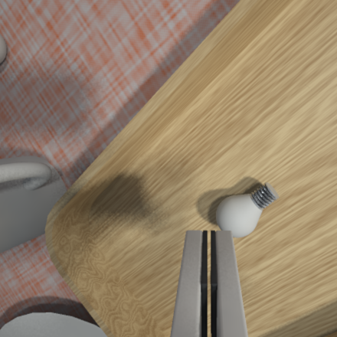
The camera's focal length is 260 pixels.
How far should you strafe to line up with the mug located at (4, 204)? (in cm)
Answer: Left by 13.2 cm.
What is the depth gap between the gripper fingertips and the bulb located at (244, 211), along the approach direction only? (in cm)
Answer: Around 5.1 cm.
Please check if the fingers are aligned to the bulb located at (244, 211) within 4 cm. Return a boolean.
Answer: True
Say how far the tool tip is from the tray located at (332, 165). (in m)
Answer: Around 0.096 m.
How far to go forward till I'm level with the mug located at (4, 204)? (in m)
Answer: Around 0.071 m.
